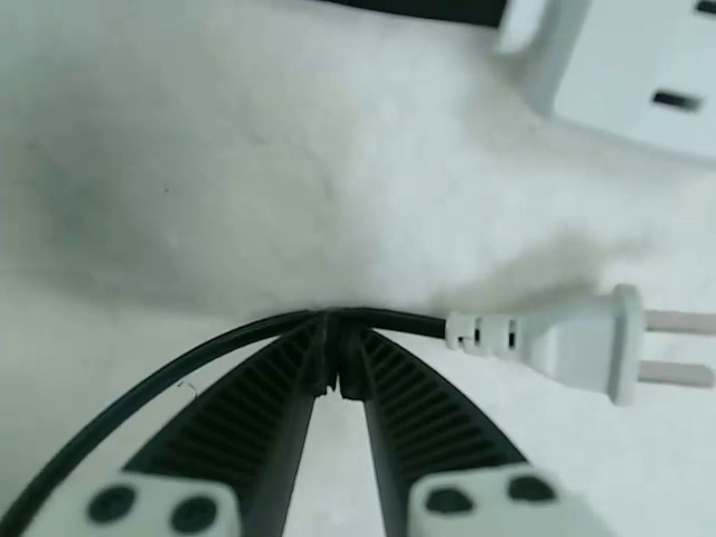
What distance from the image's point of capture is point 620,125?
0.331 ft

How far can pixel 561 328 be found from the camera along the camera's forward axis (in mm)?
126

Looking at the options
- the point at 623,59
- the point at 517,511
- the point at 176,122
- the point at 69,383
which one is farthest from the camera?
the point at 69,383

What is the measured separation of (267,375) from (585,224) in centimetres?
9.0

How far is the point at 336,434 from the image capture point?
0.543ft

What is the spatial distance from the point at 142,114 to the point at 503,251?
9.7 cm

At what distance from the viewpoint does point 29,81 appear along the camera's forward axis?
0.12m

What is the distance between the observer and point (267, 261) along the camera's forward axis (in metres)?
0.14

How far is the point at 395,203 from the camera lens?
0.13m

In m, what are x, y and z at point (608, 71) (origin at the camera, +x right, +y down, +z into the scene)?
(0.046, -0.038, 0.097)

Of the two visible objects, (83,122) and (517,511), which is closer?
(517,511)

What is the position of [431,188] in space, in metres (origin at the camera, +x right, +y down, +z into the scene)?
(0.016, -0.021, 0.129)

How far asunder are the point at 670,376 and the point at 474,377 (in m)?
0.05

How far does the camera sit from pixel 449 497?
0.07 meters

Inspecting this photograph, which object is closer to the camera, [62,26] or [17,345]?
[62,26]

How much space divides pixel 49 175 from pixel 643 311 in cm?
15.1

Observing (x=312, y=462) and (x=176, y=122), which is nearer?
(x=176, y=122)

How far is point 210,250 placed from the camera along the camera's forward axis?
13.9 centimetres

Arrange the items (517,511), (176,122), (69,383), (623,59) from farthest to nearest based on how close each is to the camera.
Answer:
(69,383) > (176,122) > (623,59) > (517,511)

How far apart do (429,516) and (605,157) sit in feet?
0.32

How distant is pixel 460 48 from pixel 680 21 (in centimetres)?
4.2

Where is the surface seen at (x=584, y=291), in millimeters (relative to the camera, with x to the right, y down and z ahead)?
(61, 6, 143)

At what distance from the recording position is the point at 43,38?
4.39 inches
